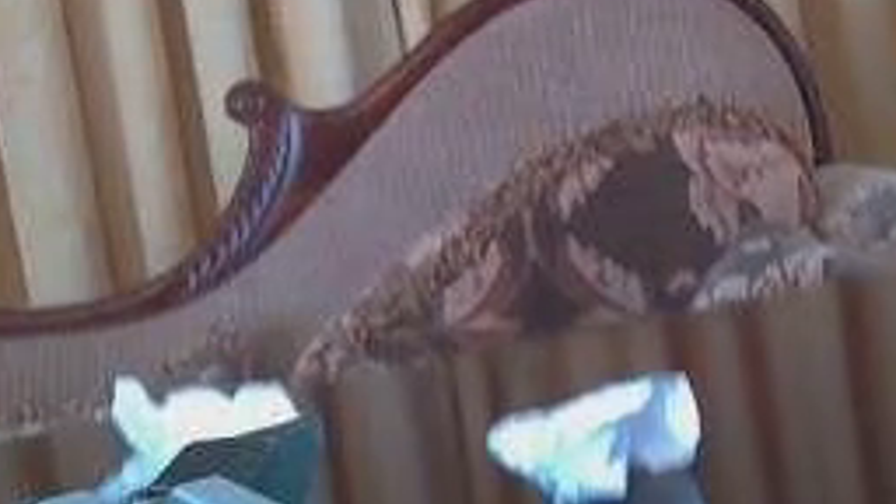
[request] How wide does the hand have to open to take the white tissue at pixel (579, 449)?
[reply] I'd say 4.3 centimetres.
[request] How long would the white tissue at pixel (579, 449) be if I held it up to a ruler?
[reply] It's about 7.3 centimetres long.
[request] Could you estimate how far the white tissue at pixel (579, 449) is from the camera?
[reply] Looks like 50.5 centimetres.
